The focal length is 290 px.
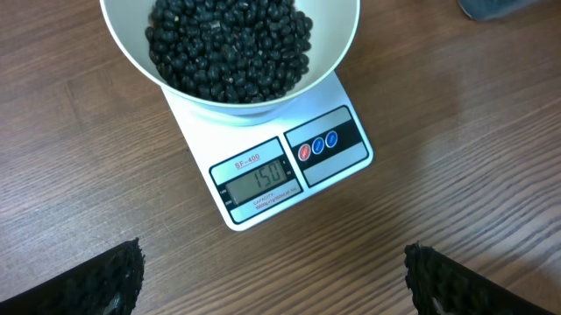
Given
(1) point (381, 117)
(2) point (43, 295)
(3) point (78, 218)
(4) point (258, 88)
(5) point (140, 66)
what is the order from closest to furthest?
1. (2) point (43, 295)
2. (5) point (140, 66)
3. (4) point (258, 88)
4. (3) point (78, 218)
5. (1) point (381, 117)

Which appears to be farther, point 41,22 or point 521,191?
point 521,191

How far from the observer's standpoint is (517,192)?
0.31 m

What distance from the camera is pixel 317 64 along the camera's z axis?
23.3cm

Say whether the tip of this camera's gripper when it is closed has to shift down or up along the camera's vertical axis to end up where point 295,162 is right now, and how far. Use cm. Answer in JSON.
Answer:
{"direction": "up", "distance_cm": 3.0}

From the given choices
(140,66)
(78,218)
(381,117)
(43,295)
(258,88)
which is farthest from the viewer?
(381,117)

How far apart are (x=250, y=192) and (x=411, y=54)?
23.4 centimetres

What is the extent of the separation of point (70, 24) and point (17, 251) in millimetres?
209

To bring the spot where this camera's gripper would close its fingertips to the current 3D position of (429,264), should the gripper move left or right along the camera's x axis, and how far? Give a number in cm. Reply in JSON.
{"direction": "right", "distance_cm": 4.7}

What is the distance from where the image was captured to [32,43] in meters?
0.26

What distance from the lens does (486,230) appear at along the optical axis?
29.6cm

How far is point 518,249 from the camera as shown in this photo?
29.7cm

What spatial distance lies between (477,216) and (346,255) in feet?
0.49

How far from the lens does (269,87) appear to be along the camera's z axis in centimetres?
23.1

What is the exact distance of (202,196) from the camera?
26.3 cm

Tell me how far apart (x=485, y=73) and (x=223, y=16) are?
296mm

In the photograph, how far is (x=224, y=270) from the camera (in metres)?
0.26

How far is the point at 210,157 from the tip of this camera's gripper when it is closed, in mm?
168

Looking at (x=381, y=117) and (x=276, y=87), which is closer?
(x=276, y=87)

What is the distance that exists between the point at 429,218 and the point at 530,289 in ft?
0.42

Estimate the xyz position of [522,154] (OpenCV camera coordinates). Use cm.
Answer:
(27.0, -0.4, 31.5)

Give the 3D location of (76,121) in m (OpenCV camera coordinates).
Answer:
(-0.187, -0.034, 0.257)

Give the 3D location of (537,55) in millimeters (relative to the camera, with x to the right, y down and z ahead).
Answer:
(307, -123, 338)

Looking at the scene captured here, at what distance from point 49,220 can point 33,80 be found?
0.423 ft

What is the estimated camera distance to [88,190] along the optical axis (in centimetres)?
25.1

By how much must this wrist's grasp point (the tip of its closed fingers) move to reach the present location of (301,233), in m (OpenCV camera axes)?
(0.020, 0.038, 0.176)
